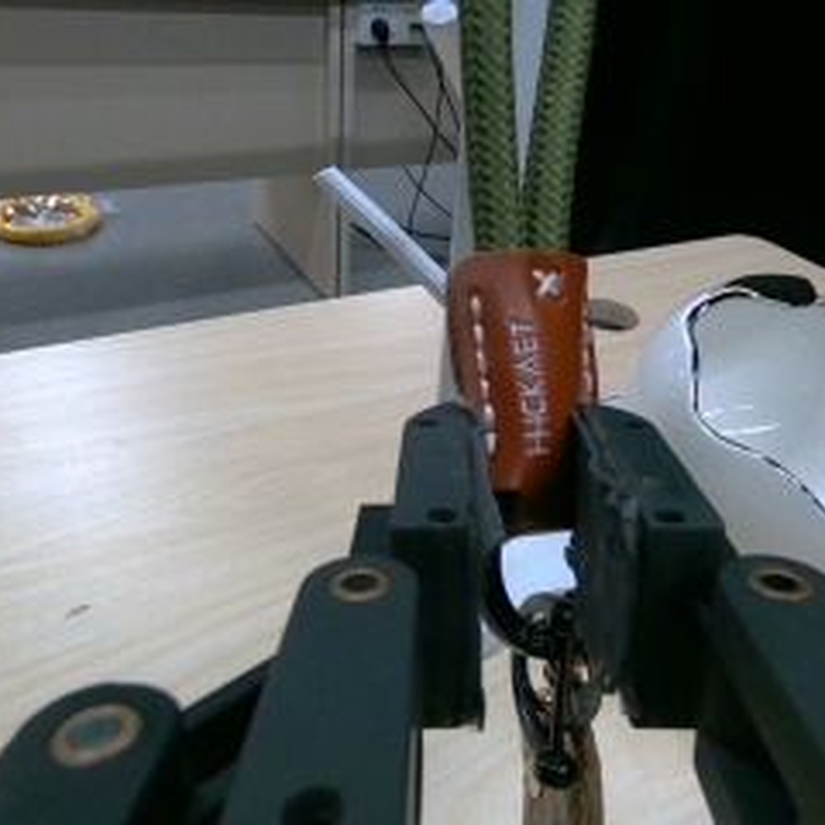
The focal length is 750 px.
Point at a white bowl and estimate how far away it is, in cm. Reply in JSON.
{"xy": [816, 431], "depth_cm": 35.2}
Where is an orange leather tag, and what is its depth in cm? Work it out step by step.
Pixel: (520, 352)
Edge pixels: (513, 252), (539, 526)
Size in pixels = sqrt((539 - 513)**2 + (526 - 252)**2) = 275 px
Physical size ~ 4.0 cm
Depth = focal length * physical size / size in pixels = 750 * 4.0 / 275 = 10.9 cm
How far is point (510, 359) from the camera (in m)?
0.11
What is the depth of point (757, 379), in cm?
34.9
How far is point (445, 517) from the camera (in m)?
0.08
